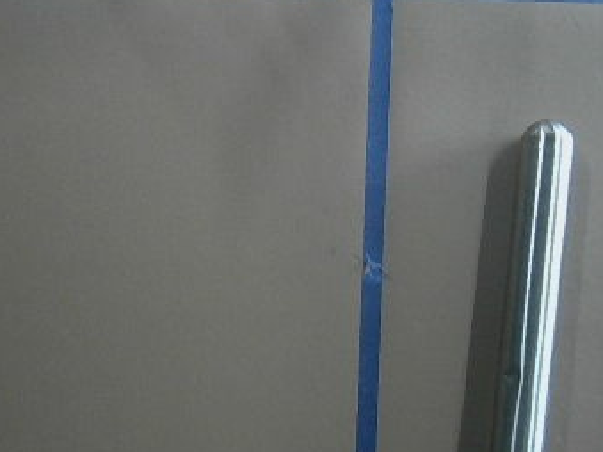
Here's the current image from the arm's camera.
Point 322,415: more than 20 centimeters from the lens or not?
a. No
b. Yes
b
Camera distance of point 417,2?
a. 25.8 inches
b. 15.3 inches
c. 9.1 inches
b
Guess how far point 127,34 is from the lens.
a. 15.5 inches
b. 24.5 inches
a
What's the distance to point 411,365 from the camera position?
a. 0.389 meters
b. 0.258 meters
a
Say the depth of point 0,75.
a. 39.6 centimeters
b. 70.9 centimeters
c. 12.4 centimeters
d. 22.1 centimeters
a
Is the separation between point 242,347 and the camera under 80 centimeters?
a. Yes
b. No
a
